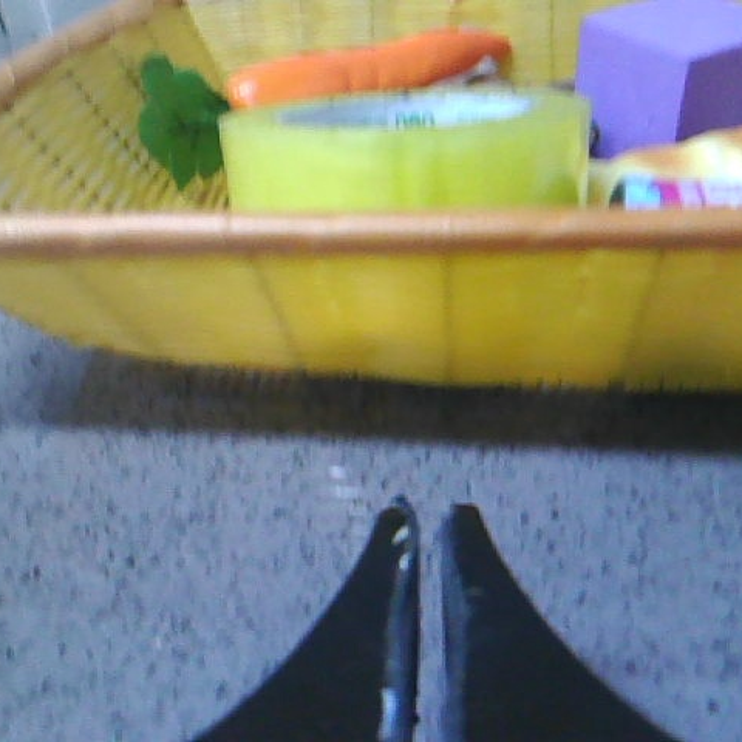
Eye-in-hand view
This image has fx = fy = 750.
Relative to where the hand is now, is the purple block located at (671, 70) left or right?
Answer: It's right for the purple block located at (671, 70).
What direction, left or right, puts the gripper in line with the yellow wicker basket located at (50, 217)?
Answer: It's left for the yellow wicker basket located at (50, 217).
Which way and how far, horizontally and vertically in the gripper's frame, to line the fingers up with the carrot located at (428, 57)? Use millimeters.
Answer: The sideways and vertical offset from the gripper's axis to the carrot located at (428, 57) is 8 mm to the right and 76 mm up.
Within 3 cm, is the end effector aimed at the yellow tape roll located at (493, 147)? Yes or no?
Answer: no
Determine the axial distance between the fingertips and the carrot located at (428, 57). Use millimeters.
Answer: 289 mm.
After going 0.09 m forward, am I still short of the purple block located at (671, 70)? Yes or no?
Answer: yes
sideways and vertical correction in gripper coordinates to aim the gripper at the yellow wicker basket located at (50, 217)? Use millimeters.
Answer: The in-plane displacement from the gripper axis to the yellow wicker basket located at (50, 217) amounts to 82 mm to the left and 40 mm up.
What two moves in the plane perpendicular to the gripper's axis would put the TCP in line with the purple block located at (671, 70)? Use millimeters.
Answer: Aligning the claw with the purple block located at (671, 70) in the tool frame takes 94 mm to the right and 70 mm up.
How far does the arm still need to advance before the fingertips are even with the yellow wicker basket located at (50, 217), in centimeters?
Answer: Still 7 cm.
